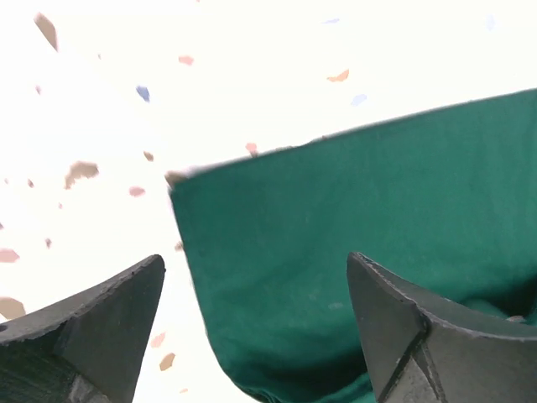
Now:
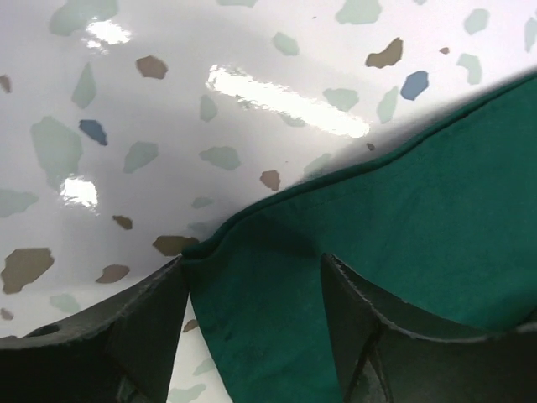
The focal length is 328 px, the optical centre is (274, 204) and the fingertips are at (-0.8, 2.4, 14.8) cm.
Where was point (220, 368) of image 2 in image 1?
[193, 276]
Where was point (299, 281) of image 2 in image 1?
[258, 220]
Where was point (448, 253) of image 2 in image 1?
[382, 234]
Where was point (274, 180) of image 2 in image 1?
[253, 149]
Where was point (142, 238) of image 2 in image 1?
[158, 169]
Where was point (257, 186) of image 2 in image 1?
[241, 151]
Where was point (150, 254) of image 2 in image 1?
[161, 181]
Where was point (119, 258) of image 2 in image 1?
[140, 180]
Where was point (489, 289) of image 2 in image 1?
[417, 274]
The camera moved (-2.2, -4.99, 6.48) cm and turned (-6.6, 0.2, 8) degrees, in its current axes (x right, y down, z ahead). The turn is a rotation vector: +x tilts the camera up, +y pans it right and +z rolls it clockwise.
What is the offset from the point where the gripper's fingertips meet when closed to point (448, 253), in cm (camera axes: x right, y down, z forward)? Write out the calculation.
In image 1: (382, 234)
Lens distortion: small
Corrected for the turn = (382, 234) rotated by (6.6, -0.2, -8) degrees = (381, 181)
Shift in y = 181 - 253 = -72 px
Pixels from centre = 181 - 204 = -23 px
Depth = (focal length * move down - pixels from centre * move ahead) / shift = (328 * (-4.99) - (-23) * 6.48) / (-72) = (-1636.72 - (-149.04)) / (-72) = -1487.68 / (-72) = 20.7 cm
Right of the camera: about 11.1 cm
Down from the camera: about 3.2 cm
Offset = (right, down, depth) - fingertips = (11.1, 3.2, 20.7) - (-0.8, 2.4, 14.8) = (11.9, 0.8, 5.9) cm
Between the fingers? no
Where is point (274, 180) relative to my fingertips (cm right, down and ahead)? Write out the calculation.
In image 1: (253, 149)
Lens distortion: small
Corrected for the turn = (253, 149) rotated by (6.6, -0.2, -8) degrees = (241, 113)
Shift in y = 113 - 180 = -67 px
Pixels from centre = 113 - 204 = -91 px
Depth = (focal length * move down - pixels from centre * move ahead) / shift = (328 * (-4.99) - (-91) * 6.48) / (-67) = (-1636.72 - (-589.68)) / (-67) = -1047.04 / (-67) = 15.6 cm
Right of the camera = (x - centre x) * depth / focal length = (274 - 274) * 15.6 / 328 = 0.0 cm
Down from the camera = (y - centre y) * depth / focal length = (180 - 204) * 15.6 / 328 = -1.1 cm
Offset = (right, down, depth) - fingertips = (0.0, -1.1, 15.6) - (-0.8, 2.4, 14.8) = (0.8, -3.5, 0.8) cm
Between the fingers? no
